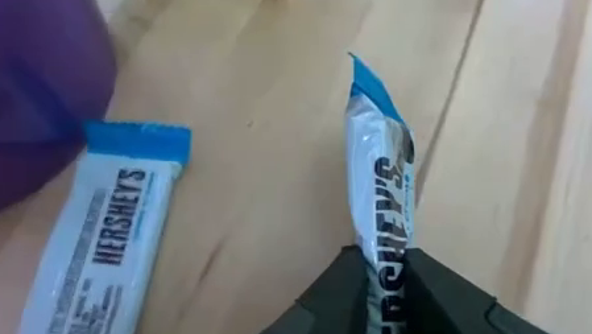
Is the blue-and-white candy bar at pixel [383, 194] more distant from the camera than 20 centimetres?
No.

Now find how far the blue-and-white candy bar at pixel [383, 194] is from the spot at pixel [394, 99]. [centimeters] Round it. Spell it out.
Seven centimetres.

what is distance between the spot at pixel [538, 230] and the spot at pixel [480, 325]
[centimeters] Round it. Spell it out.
Nine centimetres.

